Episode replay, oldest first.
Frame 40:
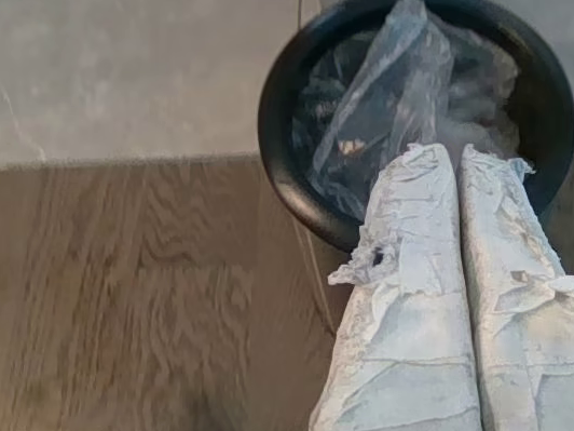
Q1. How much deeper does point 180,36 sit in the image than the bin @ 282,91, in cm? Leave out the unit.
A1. 44.6

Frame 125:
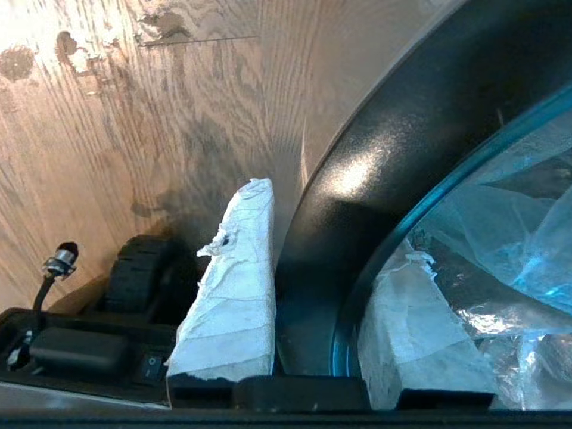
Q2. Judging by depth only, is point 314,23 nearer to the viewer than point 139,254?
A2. yes

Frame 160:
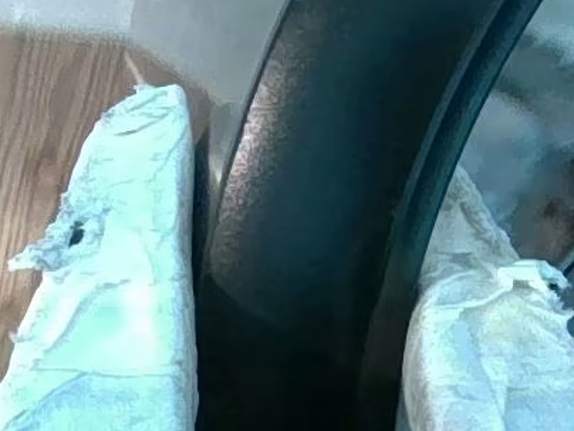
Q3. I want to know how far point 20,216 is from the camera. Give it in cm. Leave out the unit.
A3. 84.5

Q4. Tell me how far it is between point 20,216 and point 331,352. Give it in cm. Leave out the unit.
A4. 78.0

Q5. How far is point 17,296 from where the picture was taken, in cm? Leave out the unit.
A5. 84.1

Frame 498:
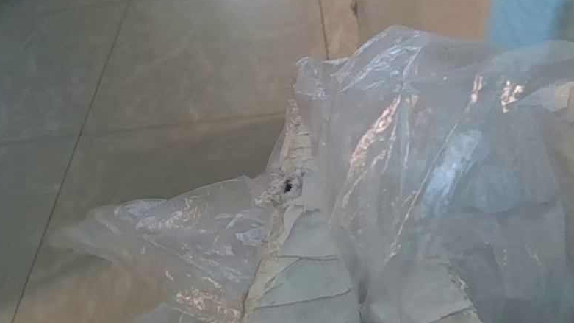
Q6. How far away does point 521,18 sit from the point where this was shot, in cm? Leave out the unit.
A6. 24.1

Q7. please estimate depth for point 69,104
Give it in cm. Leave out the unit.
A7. 122.5

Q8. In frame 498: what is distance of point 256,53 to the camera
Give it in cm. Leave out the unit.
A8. 126.9

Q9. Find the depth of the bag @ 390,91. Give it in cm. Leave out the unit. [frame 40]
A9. 43.5

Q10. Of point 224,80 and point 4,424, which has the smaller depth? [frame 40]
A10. point 4,424

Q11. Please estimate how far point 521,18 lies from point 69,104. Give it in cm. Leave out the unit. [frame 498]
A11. 119.9

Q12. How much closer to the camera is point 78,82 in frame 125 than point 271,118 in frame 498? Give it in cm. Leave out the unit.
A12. 66.7

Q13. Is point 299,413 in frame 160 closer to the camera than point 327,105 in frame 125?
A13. yes

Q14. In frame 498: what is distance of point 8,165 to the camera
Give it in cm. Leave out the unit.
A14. 110.6

